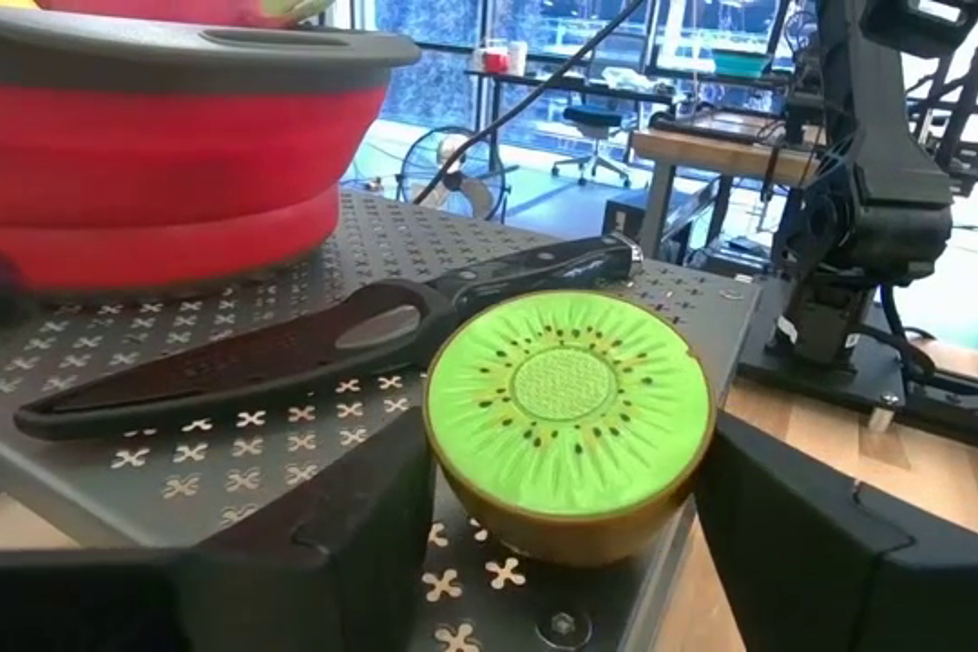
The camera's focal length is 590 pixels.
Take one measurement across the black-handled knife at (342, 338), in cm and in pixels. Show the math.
Real size: about 19.9 cm
Edge pixels: (19, 427), (639, 258)
Size in pixels = sqrt((639 - 19)^2 + (427 - 258)^2) = 643 px
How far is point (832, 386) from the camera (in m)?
0.411
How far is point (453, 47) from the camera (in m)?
4.586
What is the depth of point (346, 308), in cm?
16.1
